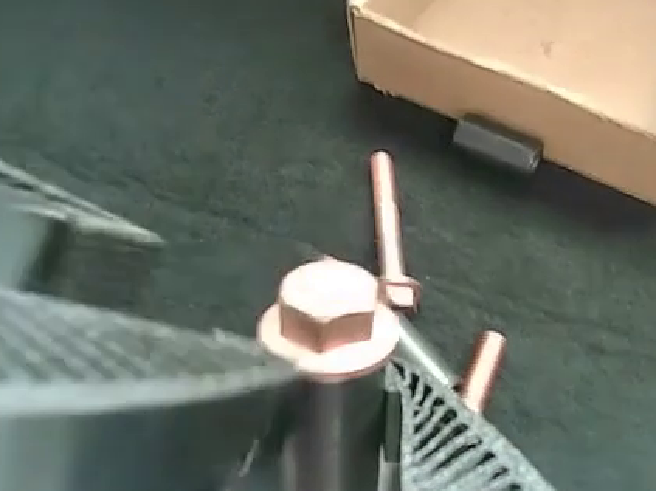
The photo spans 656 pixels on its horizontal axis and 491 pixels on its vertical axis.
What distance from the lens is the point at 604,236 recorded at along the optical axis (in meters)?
0.278

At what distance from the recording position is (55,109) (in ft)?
1.185

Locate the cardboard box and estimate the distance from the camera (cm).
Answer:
[518, 89], 27.5 cm

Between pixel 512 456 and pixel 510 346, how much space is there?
0.165 m

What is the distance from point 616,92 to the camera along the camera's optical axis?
310 millimetres

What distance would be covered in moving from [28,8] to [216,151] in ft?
0.533

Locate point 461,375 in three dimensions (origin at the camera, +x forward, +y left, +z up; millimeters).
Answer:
(252, -48, -47)

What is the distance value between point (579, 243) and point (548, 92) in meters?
0.061

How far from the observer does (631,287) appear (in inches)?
10.42

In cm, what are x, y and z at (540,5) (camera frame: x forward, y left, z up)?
(34.3, -10.3, 11.7)

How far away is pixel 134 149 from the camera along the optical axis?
339 mm

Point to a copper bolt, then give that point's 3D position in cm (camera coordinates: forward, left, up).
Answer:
(326, 321), at (10.4, 0.0, -1.1)

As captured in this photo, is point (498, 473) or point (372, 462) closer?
point (498, 473)

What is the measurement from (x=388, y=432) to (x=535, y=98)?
0.190 metres

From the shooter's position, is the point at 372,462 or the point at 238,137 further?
the point at 238,137

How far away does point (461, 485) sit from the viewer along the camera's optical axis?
0.094 meters

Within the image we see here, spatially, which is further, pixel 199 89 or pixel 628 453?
pixel 199 89

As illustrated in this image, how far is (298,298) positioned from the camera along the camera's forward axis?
0.351 feet

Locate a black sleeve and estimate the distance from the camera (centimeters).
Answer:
[323, 456], 11.7 centimeters

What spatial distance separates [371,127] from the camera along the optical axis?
0.323 m
